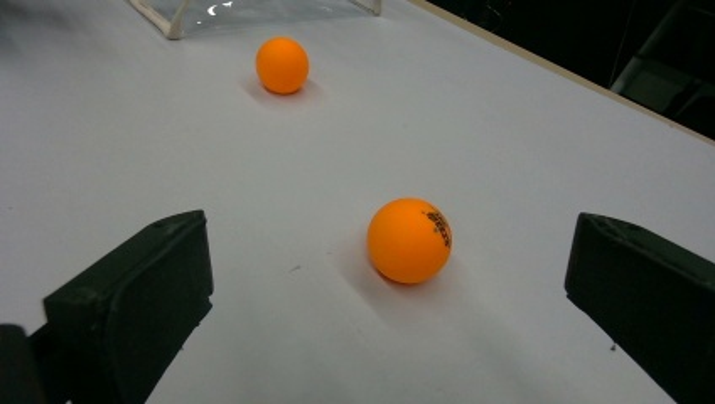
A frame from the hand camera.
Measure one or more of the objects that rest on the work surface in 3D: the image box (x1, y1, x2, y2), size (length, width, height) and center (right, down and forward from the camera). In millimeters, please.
orange ping pong ball: [368, 199, 452, 284]; [35, 28, 39]; [21, 23, 170] mm

